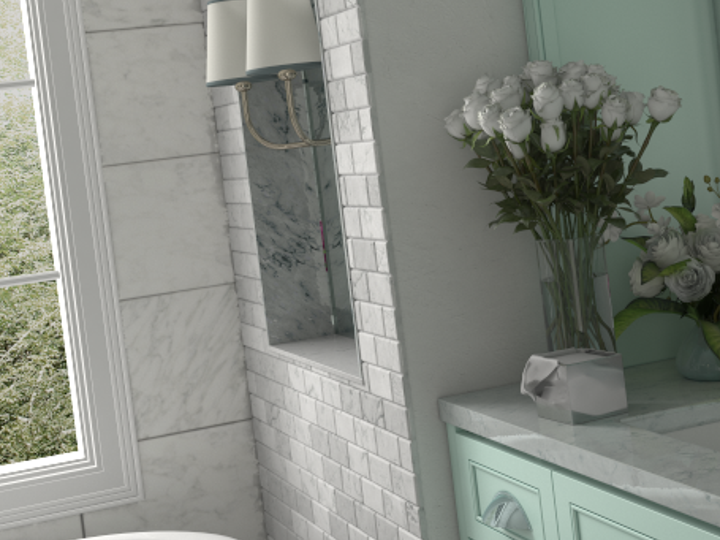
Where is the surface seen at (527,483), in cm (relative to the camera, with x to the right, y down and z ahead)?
(30, 38, 252)

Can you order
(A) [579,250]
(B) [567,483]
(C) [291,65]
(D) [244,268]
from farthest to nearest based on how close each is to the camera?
(D) [244,268]
(C) [291,65]
(A) [579,250]
(B) [567,483]

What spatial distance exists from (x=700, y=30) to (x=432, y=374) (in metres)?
0.92

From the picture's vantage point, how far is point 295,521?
3.70m

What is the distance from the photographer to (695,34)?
2.94 m

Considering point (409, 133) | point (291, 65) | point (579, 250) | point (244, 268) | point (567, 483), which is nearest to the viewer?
point (567, 483)

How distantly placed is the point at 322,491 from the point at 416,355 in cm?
75

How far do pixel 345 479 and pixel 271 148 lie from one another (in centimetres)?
82

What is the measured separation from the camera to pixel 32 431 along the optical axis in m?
8.81

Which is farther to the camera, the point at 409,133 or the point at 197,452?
the point at 197,452

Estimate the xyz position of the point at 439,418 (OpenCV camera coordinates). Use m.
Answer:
(0.16, 0.30, 2.84)

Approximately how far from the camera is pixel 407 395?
9.23 feet

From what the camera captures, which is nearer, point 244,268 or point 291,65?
point 291,65

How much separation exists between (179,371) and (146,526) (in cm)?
43

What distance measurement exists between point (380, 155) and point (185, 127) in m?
1.22

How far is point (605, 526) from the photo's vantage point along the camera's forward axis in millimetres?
2280

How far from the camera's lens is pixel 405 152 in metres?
2.79

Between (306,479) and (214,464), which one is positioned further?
(214,464)

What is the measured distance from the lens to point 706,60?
2950 millimetres

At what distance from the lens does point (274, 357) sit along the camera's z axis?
145 inches

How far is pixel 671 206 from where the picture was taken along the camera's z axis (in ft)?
8.69

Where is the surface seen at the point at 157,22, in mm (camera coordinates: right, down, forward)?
(-556, -677, 3813)

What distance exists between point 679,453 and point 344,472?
47.4 inches
